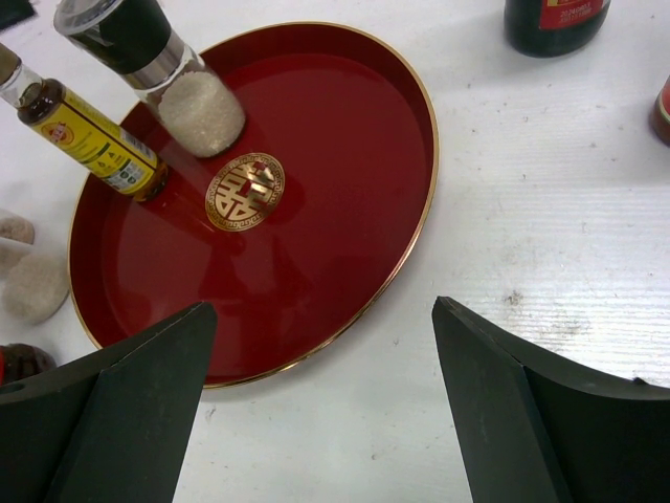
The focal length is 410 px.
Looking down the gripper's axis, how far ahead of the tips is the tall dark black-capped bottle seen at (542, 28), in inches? 7.8 inches.
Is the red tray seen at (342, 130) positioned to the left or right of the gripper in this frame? Right.
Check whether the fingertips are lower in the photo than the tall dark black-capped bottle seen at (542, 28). Yes.
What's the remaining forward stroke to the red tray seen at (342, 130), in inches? 7.5 inches.
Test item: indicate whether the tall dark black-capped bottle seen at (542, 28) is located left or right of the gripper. Right.
